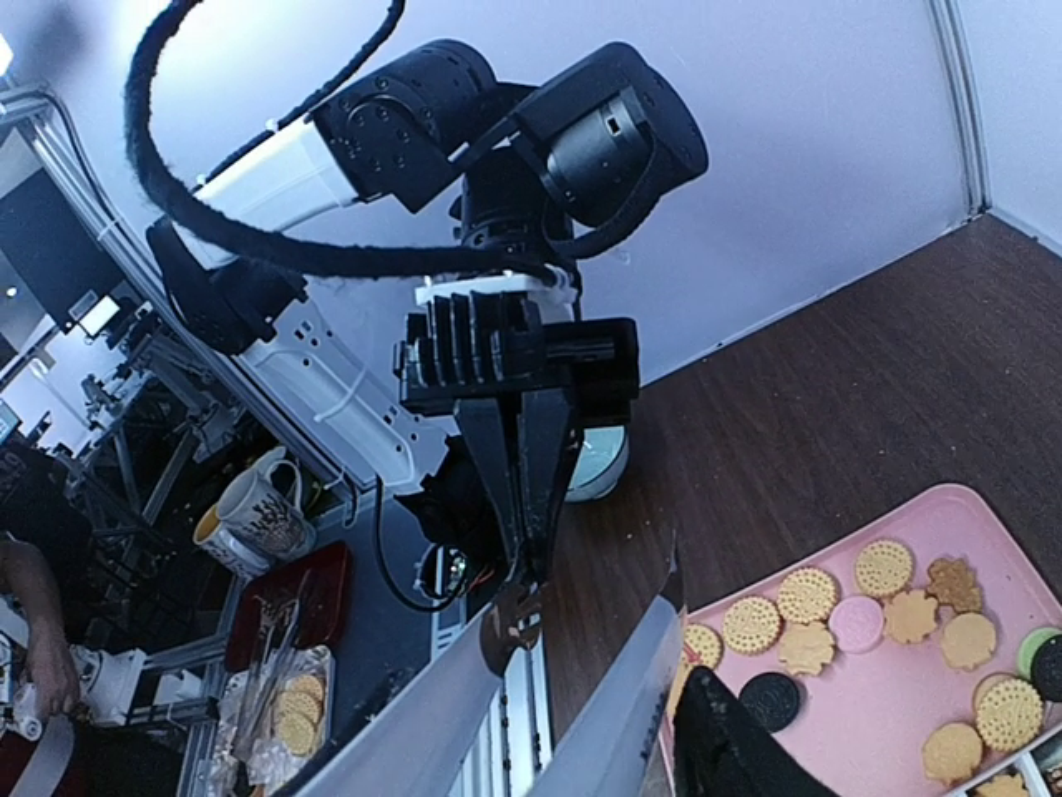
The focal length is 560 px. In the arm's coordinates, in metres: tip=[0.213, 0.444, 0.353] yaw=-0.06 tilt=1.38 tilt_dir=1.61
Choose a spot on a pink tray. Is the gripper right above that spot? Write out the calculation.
Pink tray: at (875, 704)
Going straight down, the gripper lands: below the image
Offset right in the image ≈ 0.089 m
Offset up in the image ≈ 0.073 m
Image right, in the arm's axes = (cos(yaw), sin(yaw)) = (cos(-0.06), sin(-0.06)) = (0.998, -0.060)
Image up, in the arm's axes = (-sin(yaw), cos(yaw)) = (0.060, 0.998)
Move = offset right × image right + offset up × image up = 0.089 × (0.998, -0.060) + 0.073 × (0.060, 0.998) = (0.093, 0.068) m
Target = tip + move = (0.213, 0.444) + (0.093, 0.068) = (0.306, 0.512) m
Distance to move = √(0.093² + 0.068²) = 0.115 m
Lined up (within 0.02 m)? 0.115 ≥ 0.02, so no
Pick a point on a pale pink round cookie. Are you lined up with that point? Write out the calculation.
Pale pink round cookie: at (857, 621)
Going straight down, the gripper lands: below the image
Offset right in the image ≈ 0.096 m
Offset up in the image ≈ 0.138 m
Image right, in the arm's axes = (cos(yaw), sin(yaw)) = (cos(-0.06), sin(-0.06)) = (0.998, -0.060)
Image up, in the arm's axes = (-sin(yaw), cos(yaw)) = (0.060, 0.998)
Move = offset right × image right + offset up × image up = 0.096 × (0.998, -0.060) + 0.138 × (0.060, 0.998) = (0.104, 0.132) m
Target = tip + move = (0.213, 0.444) + (0.104, 0.132) = (0.317, 0.576) m
Distance to move = √(0.104² + 0.132²) = 0.168 m
Lined up (within 0.02 m)? 0.168 ≥ 0.02, so no
